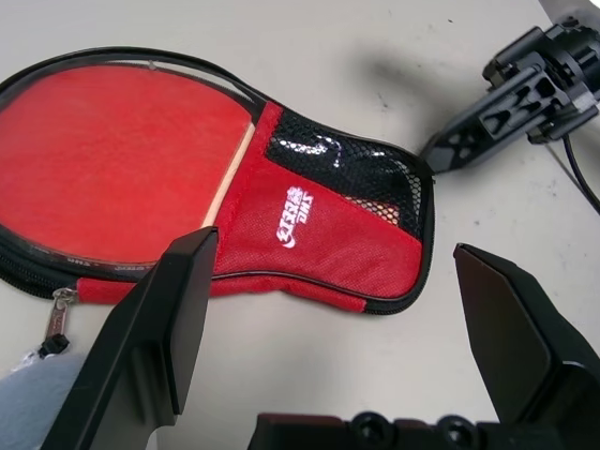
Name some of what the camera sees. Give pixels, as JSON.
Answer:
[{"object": "paddle", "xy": [108, 162]}]

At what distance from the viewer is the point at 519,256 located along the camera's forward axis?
289 millimetres

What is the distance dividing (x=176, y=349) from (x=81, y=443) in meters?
0.026

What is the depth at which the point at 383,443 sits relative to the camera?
5.8cm

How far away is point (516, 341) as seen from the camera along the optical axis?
0.295 feet

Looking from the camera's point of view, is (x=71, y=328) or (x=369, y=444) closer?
(x=369, y=444)

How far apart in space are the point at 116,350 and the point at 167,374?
0.042 ft

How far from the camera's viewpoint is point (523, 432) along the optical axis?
0.060 m

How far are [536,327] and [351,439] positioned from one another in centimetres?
4.9

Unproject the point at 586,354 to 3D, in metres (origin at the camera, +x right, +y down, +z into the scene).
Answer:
(0.053, 0.024, 0.077)

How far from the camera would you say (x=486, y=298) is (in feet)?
0.347

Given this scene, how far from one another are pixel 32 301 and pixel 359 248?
6.98 inches

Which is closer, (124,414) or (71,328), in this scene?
(124,414)

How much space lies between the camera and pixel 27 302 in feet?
0.711

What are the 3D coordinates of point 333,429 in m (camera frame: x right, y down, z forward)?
(0.005, 0.029, 0.059)

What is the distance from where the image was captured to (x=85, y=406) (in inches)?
2.52

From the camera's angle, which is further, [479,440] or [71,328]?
[71,328]

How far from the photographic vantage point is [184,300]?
0.296 feet
